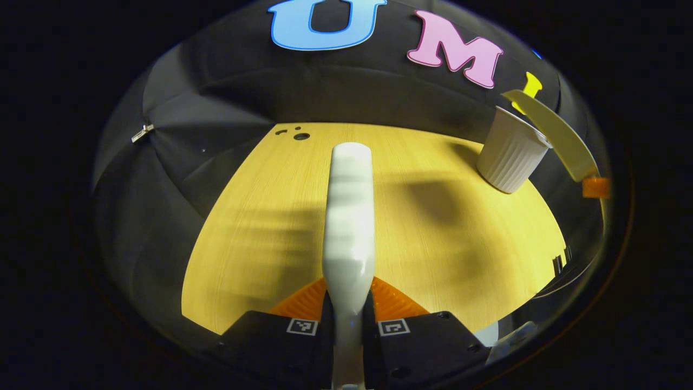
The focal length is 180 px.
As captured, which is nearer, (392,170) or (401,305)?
(401,305)

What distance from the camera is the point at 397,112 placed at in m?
0.498

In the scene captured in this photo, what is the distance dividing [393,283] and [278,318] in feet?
0.559

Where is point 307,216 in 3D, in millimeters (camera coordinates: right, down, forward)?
(-62, 32, 278)

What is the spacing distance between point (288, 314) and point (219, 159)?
60.9cm

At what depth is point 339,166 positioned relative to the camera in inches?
5.29

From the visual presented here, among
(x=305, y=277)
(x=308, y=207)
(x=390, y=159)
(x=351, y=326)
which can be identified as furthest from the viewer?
(x=390, y=159)

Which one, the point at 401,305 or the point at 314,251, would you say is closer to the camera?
the point at 401,305

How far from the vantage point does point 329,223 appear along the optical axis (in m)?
0.115

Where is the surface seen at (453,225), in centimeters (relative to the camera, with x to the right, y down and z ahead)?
(19.3, 5.4, 26.3)

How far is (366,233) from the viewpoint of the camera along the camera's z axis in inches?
4.36

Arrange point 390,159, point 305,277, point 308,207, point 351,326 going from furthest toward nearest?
point 390,159 → point 308,207 → point 305,277 → point 351,326

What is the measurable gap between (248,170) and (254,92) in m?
0.325

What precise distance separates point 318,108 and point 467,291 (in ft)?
2.139

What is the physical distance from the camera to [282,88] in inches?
16.04

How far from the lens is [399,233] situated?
251 millimetres

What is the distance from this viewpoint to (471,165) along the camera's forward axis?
0.409 metres

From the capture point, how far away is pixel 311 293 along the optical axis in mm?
105

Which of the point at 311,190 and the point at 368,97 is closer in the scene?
the point at 311,190

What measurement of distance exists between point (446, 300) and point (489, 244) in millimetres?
155

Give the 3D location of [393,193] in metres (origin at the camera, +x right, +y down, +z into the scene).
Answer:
(0.090, -0.012, 0.315)

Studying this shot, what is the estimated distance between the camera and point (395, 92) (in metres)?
0.426

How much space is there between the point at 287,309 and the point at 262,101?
2.040ft
